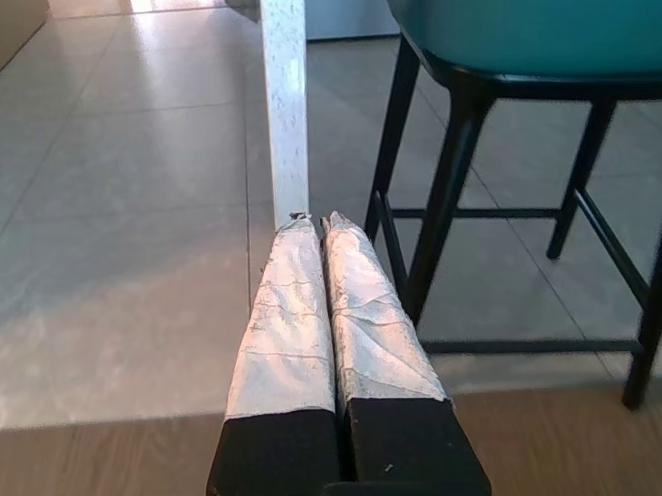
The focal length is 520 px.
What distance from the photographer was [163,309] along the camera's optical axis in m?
1.005

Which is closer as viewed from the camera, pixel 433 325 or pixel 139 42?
pixel 433 325

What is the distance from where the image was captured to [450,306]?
1039mm

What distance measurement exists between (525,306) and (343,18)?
152.7 centimetres

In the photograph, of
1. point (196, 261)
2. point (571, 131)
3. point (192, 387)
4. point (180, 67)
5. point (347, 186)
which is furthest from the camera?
point (180, 67)

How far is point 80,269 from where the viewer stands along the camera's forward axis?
1085mm

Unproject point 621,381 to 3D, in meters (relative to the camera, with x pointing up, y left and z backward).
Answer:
(-0.225, -0.484, -0.919)

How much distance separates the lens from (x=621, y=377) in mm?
925

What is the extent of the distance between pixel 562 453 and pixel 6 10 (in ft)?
8.184

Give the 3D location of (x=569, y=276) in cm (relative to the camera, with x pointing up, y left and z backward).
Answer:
(-6.0, -48.3, -111.8)

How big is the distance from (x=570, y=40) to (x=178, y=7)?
2.566 m

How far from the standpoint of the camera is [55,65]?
2038 mm

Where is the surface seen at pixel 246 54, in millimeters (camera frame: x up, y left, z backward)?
(780, 343, -2088)

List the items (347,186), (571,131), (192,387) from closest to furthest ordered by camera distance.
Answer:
1. (192,387)
2. (347,186)
3. (571,131)

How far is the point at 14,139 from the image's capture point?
5.072 feet

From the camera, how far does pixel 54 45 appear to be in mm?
2219

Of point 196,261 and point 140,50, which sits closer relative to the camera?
point 196,261

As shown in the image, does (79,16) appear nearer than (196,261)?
No

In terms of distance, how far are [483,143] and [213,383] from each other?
107.3 cm

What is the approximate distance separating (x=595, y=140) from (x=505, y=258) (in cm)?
30.9

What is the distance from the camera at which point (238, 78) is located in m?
1.909

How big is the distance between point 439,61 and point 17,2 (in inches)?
93.42

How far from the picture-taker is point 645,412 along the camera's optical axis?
874 mm
